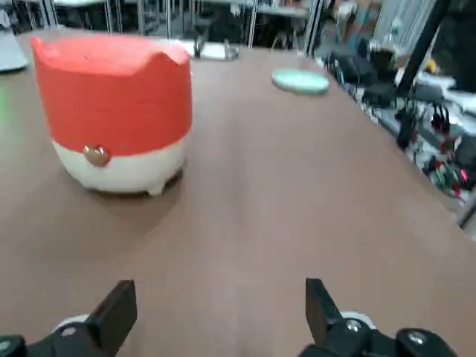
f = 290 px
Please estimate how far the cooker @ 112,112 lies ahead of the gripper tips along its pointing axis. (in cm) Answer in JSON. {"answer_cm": 15.9}
